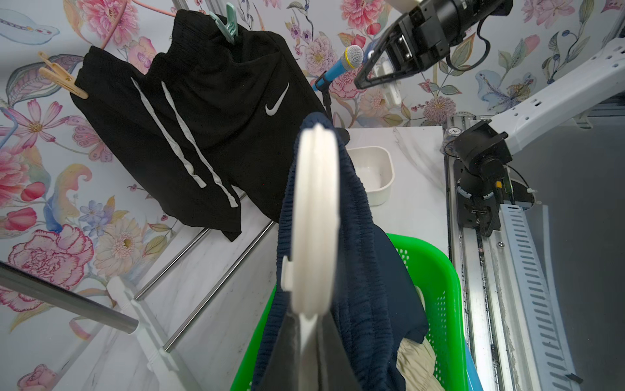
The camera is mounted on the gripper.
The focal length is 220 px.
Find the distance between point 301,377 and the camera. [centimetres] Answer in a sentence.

Relative to the camera, point 301,377 sits at a depth of 6.8 cm.

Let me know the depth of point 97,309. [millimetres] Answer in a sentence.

From the lens, point 97,309 is about 361 mm away.

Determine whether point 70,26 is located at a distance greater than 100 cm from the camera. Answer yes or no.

no

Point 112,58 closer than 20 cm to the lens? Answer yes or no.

no

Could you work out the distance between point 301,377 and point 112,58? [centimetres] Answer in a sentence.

Going straight from point 301,377 to point 112,58 covers 46.9 cm.

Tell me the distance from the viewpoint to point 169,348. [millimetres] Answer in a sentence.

Point 169,348 is at a depth of 399 mm.

